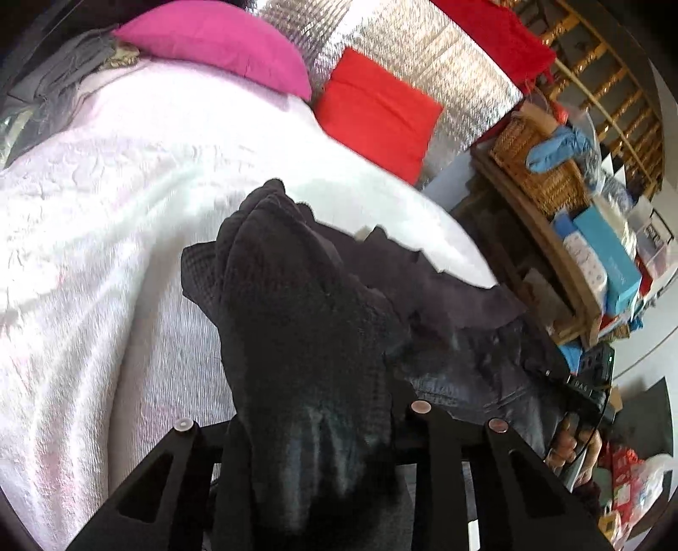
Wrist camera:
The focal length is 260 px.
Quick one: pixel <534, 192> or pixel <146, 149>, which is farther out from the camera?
Pixel <534, 192>.

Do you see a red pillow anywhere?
Yes.

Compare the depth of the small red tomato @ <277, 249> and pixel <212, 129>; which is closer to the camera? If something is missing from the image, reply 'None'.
None

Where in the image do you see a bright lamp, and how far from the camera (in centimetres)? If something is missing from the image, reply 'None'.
None

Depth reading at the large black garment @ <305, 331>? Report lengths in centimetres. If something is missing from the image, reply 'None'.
8.2 centimeters.

